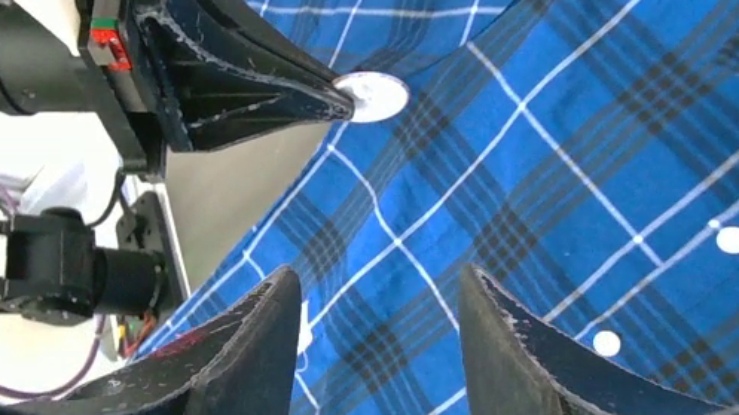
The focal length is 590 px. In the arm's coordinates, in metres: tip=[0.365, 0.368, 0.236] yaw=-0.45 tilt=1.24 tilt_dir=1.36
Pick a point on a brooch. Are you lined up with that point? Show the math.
Brooch: at (373, 97)
Going straight down, the gripper lands at: (605, 326)
Offset right in the image ≈ -0.066 m
Offset up in the image ≈ 0.104 m
Image right, in the arm's axes = (cos(yaw), sin(yaw)) = (cos(-0.45), sin(-0.45)) = (0.900, -0.435)
Image up, in the arm's axes = (-sin(yaw), cos(yaw)) = (0.435, 0.900)
Move = offset right · image right + offset up · image up = -0.066 · (0.900, -0.435) + 0.104 · (0.435, 0.900) = (-0.014, 0.122) m
Target = tip + move = (0.365, 0.368) + (-0.014, 0.122) = (0.351, 0.490) m
Length of the move = √((-0.014)² + 0.122²) = 0.123 m
Lined up (within 0.02 m)? 0.123 ≥ 0.02, so no
